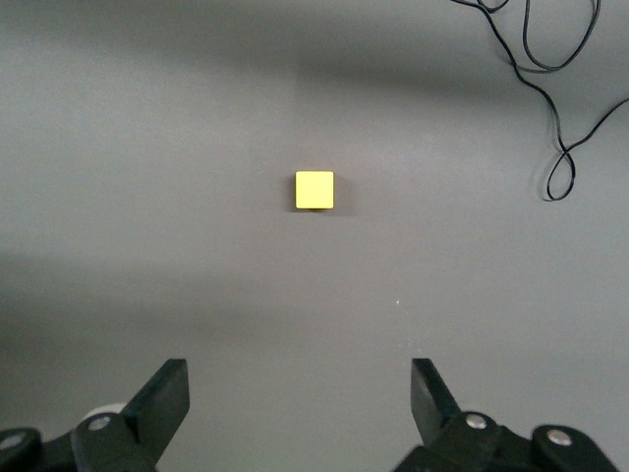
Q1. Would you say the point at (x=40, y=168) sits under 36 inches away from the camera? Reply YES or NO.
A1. YES

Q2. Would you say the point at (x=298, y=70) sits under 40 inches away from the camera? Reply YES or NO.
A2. YES

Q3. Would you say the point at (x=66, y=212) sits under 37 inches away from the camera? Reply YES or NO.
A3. YES

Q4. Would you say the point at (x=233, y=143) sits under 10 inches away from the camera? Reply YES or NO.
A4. NO

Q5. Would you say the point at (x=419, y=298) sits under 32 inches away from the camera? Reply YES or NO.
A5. YES

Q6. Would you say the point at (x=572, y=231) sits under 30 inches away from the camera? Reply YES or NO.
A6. YES

